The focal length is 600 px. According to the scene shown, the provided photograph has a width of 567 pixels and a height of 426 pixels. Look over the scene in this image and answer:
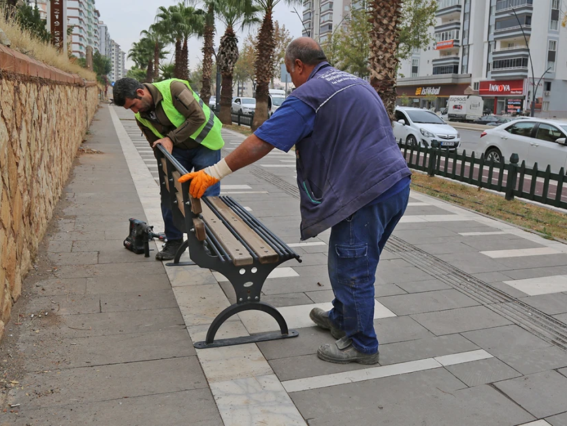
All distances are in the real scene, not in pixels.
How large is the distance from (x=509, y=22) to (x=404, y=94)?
1694 centimetres

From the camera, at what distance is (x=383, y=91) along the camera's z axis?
42.2 feet

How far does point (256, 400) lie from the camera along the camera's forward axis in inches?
119

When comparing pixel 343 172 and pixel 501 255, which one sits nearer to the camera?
pixel 343 172

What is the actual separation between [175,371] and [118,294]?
4.27 feet

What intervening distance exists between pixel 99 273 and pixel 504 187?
24.5 feet

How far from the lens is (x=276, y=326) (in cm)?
397

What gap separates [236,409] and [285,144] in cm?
133

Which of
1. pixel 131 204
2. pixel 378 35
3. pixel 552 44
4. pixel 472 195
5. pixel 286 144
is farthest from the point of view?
pixel 552 44

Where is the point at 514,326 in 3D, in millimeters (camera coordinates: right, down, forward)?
(1591, 777, 4085)

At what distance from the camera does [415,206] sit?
8588 millimetres

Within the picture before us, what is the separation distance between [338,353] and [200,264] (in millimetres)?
937

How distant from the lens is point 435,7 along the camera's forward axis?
4023cm

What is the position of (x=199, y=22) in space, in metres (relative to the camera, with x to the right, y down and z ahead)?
(-5.76, -13.15, 42.06)

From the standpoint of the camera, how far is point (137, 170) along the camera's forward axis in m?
11.2

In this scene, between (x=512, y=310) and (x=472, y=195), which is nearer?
(x=512, y=310)

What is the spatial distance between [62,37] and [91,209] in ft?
47.0

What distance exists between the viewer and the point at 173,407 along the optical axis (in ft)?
9.56

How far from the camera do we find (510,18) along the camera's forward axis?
58.4 metres

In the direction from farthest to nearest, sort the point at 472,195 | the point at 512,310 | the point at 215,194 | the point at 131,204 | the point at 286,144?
1. the point at 472,195
2. the point at 131,204
3. the point at 215,194
4. the point at 512,310
5. the point at 286,144

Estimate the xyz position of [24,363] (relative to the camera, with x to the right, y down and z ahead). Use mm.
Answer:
(-1378, 803, 3302)

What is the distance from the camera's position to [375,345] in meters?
3.44

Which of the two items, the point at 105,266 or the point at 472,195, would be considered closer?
the point at 105,266
